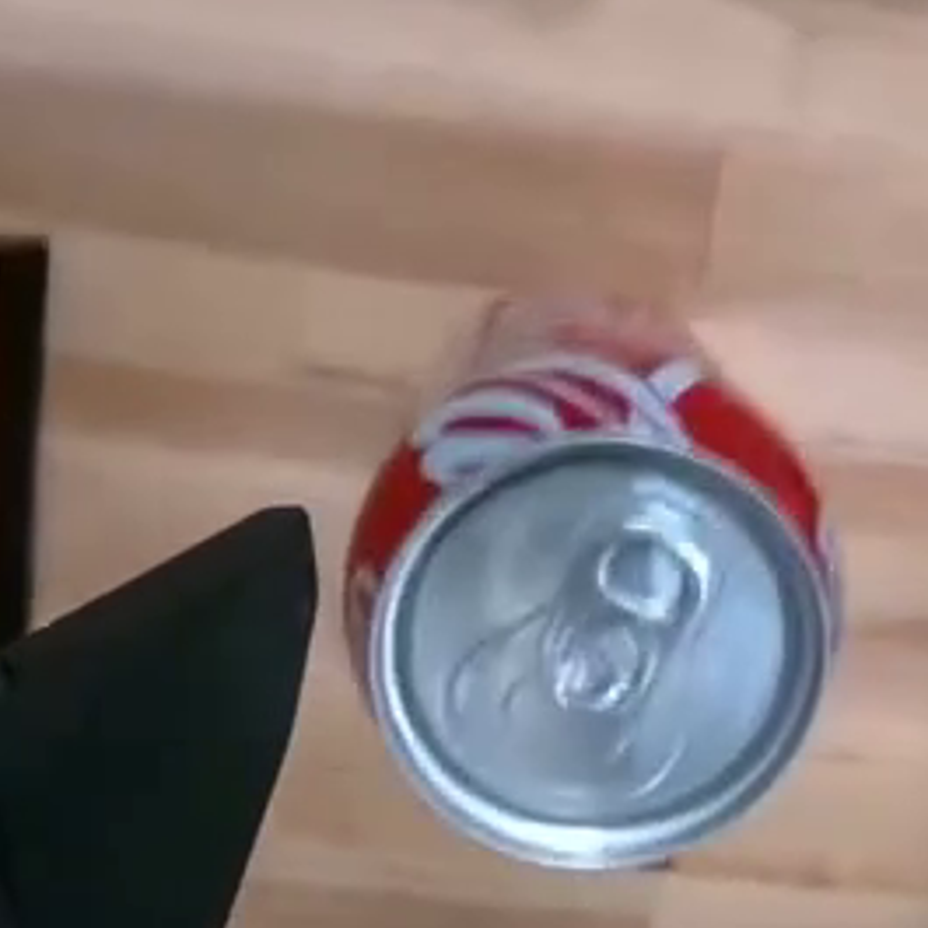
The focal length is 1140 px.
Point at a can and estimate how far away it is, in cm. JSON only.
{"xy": [590, 572], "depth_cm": 14.5}
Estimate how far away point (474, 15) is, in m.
0.236
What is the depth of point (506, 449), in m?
0.145
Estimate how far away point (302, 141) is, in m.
0.237
